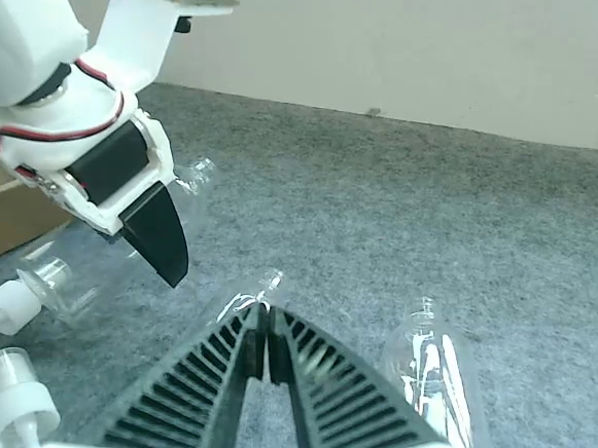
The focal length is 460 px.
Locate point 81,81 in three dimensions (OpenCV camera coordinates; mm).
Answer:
(-76, -50, 164)

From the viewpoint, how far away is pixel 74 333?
23.3 cm

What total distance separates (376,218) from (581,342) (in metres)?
0.141

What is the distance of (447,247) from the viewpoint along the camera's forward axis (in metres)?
0.308

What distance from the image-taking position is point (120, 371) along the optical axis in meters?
0.219

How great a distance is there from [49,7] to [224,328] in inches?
4.37

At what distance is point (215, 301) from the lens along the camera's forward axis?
25.6 centimetres

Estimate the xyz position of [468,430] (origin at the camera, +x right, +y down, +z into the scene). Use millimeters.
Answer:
(77, 94, 212)

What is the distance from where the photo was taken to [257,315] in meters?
0.123

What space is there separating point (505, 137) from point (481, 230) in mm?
145

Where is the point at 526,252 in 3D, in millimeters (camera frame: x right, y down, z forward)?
(152, 19, 311)

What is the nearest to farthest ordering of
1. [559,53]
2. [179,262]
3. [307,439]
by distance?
1. [307,439]
2. [179,262]
3. [559,53]

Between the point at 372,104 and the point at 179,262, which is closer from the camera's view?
the point at 179,262

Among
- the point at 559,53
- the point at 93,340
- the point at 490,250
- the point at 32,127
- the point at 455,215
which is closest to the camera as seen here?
the point at 32,127

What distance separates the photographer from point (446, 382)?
0.749 ft

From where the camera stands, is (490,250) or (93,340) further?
(490,250)

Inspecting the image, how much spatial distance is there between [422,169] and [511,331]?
15.8cm

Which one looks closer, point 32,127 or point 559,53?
point 32,127

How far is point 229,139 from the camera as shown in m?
0.388

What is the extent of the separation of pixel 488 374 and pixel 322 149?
219 mm

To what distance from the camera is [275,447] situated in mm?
199

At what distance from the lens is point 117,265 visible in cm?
26.9
